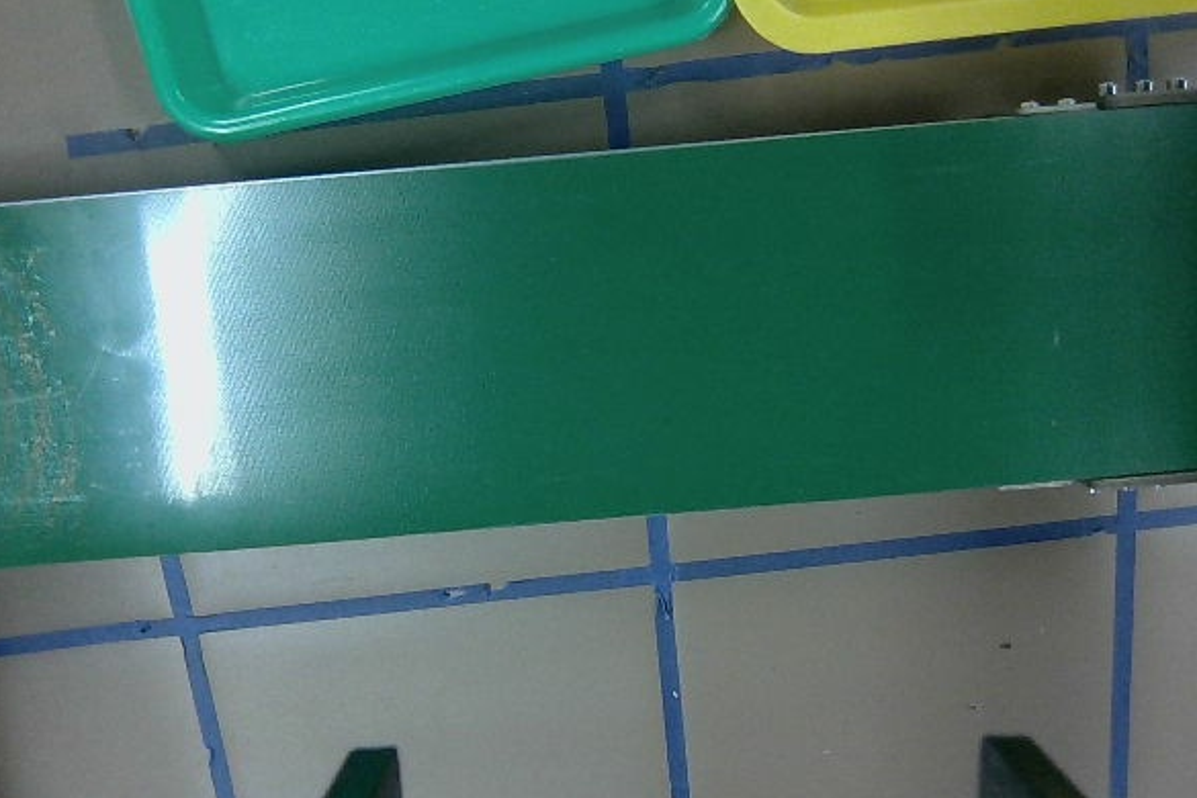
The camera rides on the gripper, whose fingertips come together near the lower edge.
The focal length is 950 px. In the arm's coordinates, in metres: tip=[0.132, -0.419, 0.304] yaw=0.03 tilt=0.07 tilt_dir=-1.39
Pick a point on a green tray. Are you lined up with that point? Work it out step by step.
Green tray: at (275, 31)
Where the gripper would land: (637, 459)
Gap right in the image ≈ -0.155 m
Gap up in the image ≈ 0.184 m
Image right, in the arm's axes = (cos(yaw), sin(yaw)) = (cos(0.03), sin(0.03)) = (1.000, 0.030)
Image up, in the arm's axes = (-sin(yaw), cos(yaw)) = (-0.030, 1.000)
Move = gap right × image right + gap up × image up = -0.155 × (1.000, 0.030) + 0.184 × (-0.030, 1.000) = (-0.161, 0.179) m
Goal = tip + move = (0.132, -0.419) + (-0.161, 0.179) = (-0.029, -0.240) m
Length of the move = √((-0.161)² + 0.179²) = 0.241 m
Lined up (within 0.02 m)? 0.241 ≥ 0.02, so no
